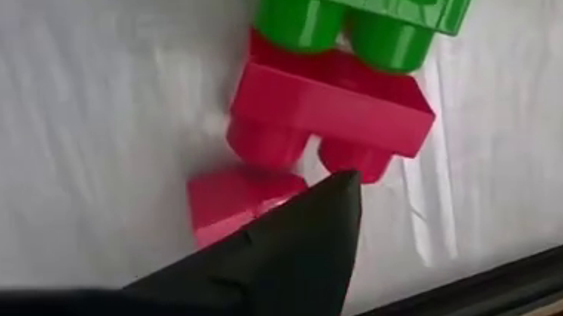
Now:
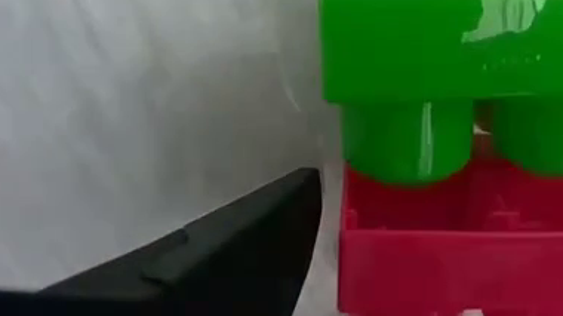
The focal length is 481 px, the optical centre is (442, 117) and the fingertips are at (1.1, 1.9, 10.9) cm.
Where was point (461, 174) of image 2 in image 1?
[324, 54]
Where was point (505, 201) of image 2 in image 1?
[350, 77]
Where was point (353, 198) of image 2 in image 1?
[253, 48]
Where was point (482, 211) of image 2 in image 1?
[335, 78]
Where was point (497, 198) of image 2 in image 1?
[345, 73]
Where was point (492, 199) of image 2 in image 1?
[342, 73]
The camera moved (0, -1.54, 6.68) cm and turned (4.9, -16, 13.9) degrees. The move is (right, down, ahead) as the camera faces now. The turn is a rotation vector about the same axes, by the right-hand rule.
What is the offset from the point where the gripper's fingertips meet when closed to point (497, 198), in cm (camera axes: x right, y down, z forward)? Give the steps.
Same point in image 1: (345, 73)
Lens distortion: small
Without the rotation = (345, 73) rotated by (-4.9, 16, -13.9) degrees = (477, 122)
Shift in y = 122 - 198 = -76 px
Pixels from centre = 122 - 117 = 5 px
Depth = (focal length * move down - pixels from centre * move ahead) / shift = (481 * (-1.54) - 5 * 6.68) / (-76) = (-740.74 - 33.4) / (-76) = -774.14 / (-76) = 10.2 cm
Right of the camera = (x - centre x) * depth / focal length = (497 - 442) * 10.2 / 481 = 1.2 cm
Down from the camera = (y - centre y) * depth / focal length = (198 - 117) * 10.2 / 481 = 1.7 cm
From the fingertips = (right, down, depth) - fingertips = (1.2, 1.7, 10.2) - (1.1, 1.9, 10.9) = (0.1, -0.2, -0.7) cm
Between the fingers? yes
